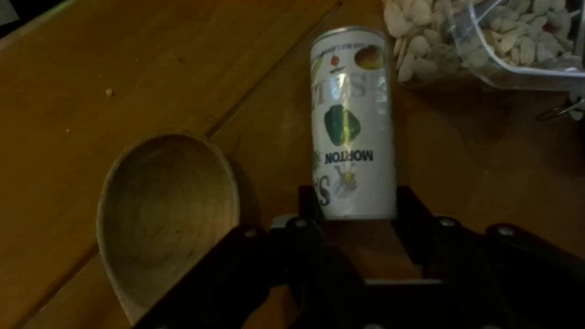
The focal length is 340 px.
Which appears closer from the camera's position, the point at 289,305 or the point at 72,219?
the point at 72,219

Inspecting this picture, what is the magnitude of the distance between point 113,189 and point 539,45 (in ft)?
0.80

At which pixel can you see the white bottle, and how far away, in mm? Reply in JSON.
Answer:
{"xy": [354, 123], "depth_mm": 148}

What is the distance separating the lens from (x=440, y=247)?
0.347 feet

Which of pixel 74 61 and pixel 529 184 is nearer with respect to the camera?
pixel 74 61

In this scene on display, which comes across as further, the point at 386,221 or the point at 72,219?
the point at 386,221

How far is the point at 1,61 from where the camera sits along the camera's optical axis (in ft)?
0.42

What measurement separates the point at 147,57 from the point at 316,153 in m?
0.09

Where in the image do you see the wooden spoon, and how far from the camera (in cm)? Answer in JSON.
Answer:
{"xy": [167, 215], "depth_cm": 13.8}

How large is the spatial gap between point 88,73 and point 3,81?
0.092 ft

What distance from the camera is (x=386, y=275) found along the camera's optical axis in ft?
0.60

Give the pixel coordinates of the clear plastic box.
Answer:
(530, 78)

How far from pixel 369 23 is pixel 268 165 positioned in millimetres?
116

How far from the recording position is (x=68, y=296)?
0.12m

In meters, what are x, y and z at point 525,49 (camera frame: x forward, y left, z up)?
(0.200, -0.138, 0.070)

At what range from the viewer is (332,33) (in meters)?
0.15

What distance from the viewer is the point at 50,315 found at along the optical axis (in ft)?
0.40

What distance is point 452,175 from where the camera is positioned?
218 millimetres

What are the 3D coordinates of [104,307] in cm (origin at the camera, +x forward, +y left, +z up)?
(12.8, 7.3, -5.4)

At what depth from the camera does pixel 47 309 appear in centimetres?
12.1
